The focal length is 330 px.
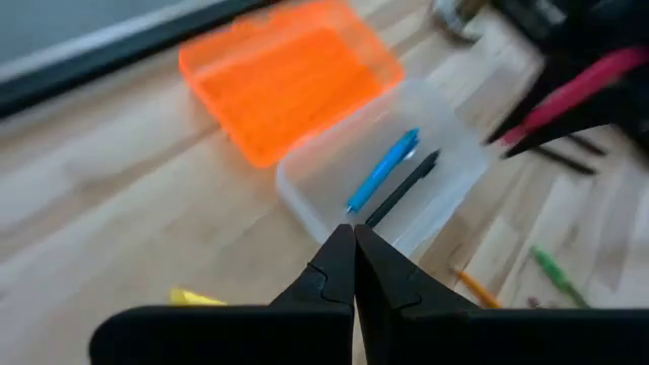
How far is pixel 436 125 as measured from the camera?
1.337 feet

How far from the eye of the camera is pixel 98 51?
0.283 meters

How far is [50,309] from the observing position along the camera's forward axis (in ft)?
0.711

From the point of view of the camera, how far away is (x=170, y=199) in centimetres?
27.0

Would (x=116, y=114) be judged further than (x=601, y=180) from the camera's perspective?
No

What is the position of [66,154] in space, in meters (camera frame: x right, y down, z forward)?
(-0.206, -0.024, 0.257)

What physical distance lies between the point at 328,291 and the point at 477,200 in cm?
36.7

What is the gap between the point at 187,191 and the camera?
277 mm

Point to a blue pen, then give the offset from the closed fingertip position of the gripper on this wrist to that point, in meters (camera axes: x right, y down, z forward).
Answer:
(384, 171), offset (0.048, -0.033, 0.220)

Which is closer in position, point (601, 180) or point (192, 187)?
point (192, 187)

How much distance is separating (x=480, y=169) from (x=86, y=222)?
16.02 inches

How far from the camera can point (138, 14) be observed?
0.328 m

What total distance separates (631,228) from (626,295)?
0.111 meters

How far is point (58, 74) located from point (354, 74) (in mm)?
285

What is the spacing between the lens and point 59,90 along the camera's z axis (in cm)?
26.8

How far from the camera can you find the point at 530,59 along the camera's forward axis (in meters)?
0.551

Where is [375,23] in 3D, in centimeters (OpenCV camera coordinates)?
(6.7, -22.2, 44.9)

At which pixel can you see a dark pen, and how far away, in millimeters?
(405, 190), 342 millimeters

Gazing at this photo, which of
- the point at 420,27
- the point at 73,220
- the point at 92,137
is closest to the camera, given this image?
the point at 73,220
